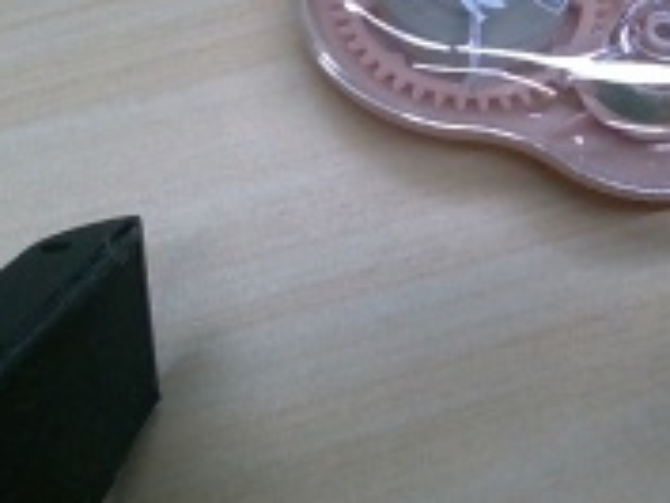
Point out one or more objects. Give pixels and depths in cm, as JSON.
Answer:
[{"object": "correction tape", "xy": [584, 39], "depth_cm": 10.8}]

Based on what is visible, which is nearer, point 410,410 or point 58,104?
point 410,410

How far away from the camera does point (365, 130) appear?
0.398ft

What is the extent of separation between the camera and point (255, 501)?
0.334ft

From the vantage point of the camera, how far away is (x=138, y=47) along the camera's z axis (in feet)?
0.429

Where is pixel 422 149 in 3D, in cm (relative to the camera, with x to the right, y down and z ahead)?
(1.3, -1.5, 11.9)

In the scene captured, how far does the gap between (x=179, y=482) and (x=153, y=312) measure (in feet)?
0.075

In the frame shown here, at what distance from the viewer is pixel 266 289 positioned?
0.113m

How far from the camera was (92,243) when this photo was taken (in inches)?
3.37

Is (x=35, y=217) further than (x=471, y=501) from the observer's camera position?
Yes

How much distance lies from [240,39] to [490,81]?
4.2 centimetres

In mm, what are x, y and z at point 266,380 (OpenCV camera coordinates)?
(-8, 16, 108)

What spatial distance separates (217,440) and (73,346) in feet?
0.108

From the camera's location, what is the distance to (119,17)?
13.3 centimetres

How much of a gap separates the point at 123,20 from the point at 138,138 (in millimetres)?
22

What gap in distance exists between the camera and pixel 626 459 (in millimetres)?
99

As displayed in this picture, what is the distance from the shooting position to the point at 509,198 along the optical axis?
115mm
